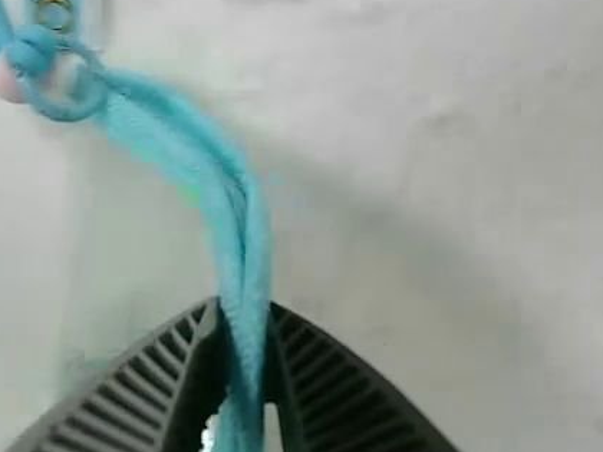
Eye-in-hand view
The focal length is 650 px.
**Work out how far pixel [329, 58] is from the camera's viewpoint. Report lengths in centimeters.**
Roughly 18.1 cm

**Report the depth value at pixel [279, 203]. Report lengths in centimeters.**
Roughly 20.2 cm

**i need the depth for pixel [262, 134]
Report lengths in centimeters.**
Roughly 19.7 cm

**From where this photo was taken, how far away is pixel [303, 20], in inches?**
Roughly 7.1 in

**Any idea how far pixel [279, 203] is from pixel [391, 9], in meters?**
Roughly 0.067 m

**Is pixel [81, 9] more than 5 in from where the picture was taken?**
Yes

